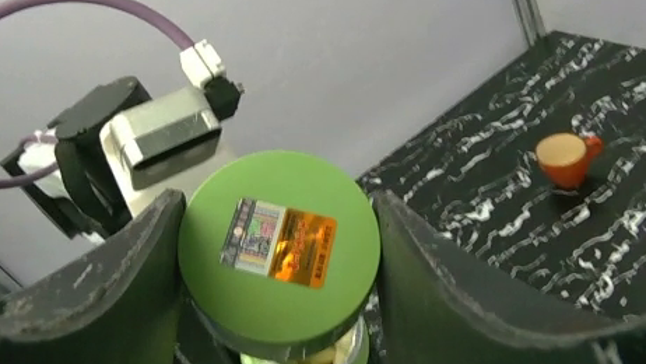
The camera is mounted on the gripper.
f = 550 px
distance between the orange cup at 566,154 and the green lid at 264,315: 71.1 cm
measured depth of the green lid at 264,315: 11.7 cm
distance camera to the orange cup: 72.1 cm
